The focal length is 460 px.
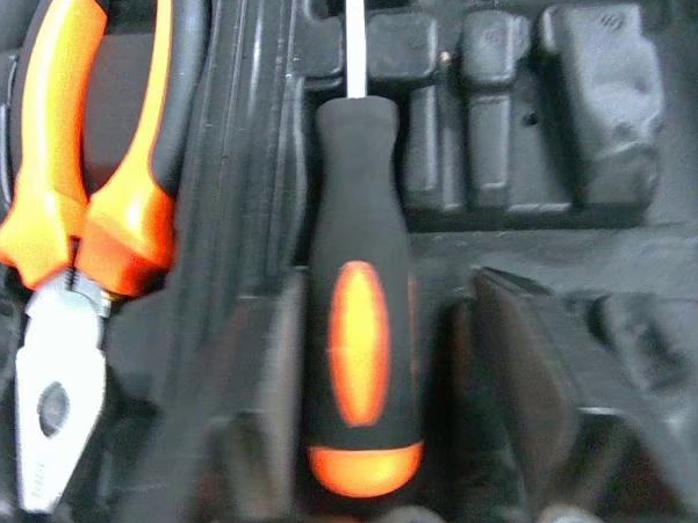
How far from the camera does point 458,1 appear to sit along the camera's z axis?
118 mm

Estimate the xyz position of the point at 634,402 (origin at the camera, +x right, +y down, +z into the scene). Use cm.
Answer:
(3.5, 1.8, 5.6)

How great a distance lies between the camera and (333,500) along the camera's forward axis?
0.273ft

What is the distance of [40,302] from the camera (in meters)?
0.104

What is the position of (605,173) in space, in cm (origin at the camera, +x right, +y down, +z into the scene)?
(5.6, -2.0, 10.0)

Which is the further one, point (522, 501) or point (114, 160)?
point (114, 160)

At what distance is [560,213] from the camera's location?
0.104 metres

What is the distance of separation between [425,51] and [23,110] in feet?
0.324

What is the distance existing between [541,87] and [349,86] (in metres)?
0.047

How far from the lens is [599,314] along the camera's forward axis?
3.69 inches

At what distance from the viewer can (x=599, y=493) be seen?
0.193ft

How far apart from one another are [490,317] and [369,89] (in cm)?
6.1

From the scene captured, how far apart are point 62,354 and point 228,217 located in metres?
0.048

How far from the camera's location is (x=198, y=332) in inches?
3.79

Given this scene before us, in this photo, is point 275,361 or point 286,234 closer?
point 275,361

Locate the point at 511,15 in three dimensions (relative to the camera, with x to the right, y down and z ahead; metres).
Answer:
(0.042, -0.064, 0.116)

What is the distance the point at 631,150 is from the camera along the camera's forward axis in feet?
0.323

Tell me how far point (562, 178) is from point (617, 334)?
0.121 feet

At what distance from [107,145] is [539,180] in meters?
0.104

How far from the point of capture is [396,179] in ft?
0.351
